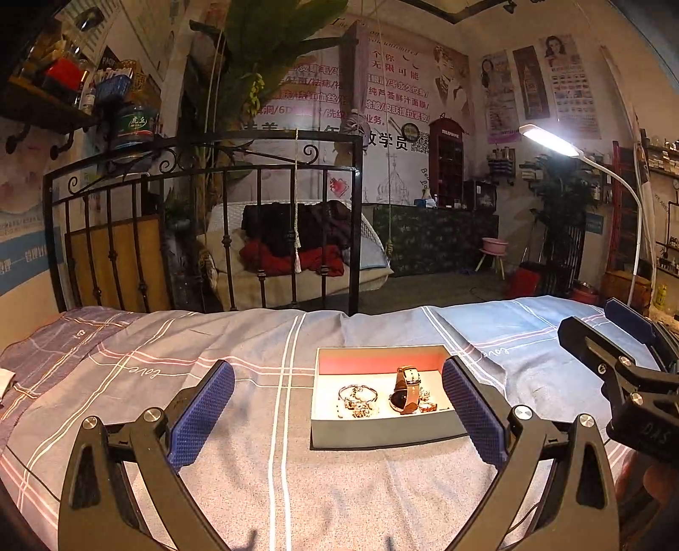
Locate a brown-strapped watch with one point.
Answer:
(405, 392)

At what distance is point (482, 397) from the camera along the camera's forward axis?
0.076m

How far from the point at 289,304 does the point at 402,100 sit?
9.283ft

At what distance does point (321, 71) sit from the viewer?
214.2 cm

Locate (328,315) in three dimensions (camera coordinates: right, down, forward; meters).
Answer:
(-0.024, 0.066, 0.568)

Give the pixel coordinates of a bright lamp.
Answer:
[547, 140]

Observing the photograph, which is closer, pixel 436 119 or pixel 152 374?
pixel 152 374

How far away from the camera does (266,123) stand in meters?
2.178

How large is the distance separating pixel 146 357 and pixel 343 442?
1.205 ft

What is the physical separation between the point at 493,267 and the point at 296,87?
310.1 cm

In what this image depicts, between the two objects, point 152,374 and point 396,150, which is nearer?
point 152,374

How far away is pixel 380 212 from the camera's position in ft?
7.921

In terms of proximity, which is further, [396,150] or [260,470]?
[396,150]

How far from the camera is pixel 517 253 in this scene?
2.643 meters

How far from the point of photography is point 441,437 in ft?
0.819

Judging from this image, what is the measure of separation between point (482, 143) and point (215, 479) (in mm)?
4104

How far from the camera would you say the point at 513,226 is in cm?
270.9

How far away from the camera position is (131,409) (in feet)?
0.792

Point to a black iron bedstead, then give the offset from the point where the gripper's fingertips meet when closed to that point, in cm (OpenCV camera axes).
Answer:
[226, 241], offset (-36.8, -18.0, 66.2)

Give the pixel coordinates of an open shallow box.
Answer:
(382, 432)

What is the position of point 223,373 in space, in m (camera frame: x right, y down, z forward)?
(-0.049, 0.037, 0.099)
